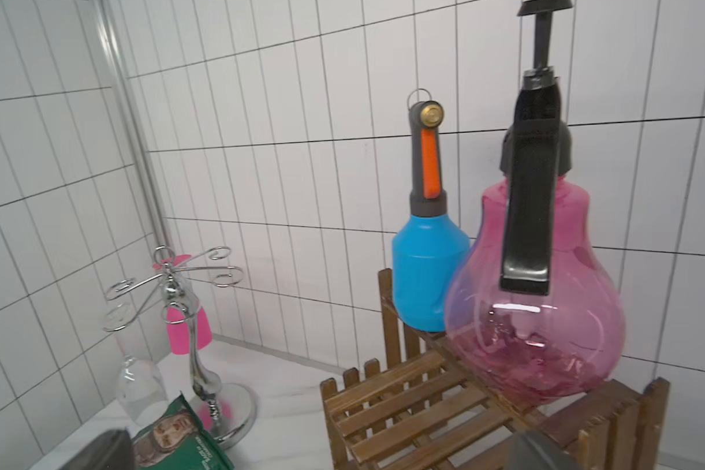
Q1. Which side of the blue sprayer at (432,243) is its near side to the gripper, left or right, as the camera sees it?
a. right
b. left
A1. b

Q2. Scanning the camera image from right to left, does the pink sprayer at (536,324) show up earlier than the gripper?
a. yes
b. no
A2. a

